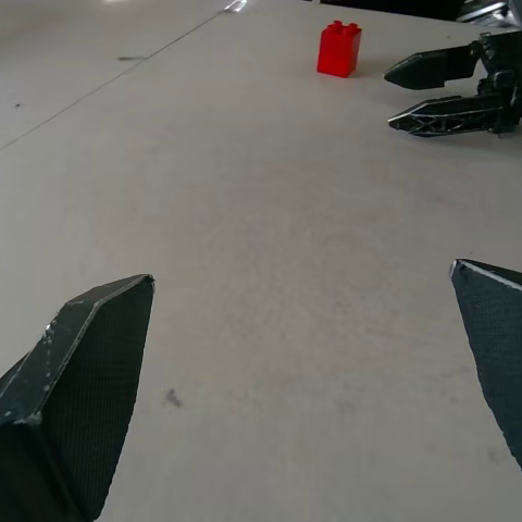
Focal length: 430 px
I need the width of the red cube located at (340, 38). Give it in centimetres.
3.8 centimetres
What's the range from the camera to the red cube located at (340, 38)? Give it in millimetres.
The depth is 394 millimetres.
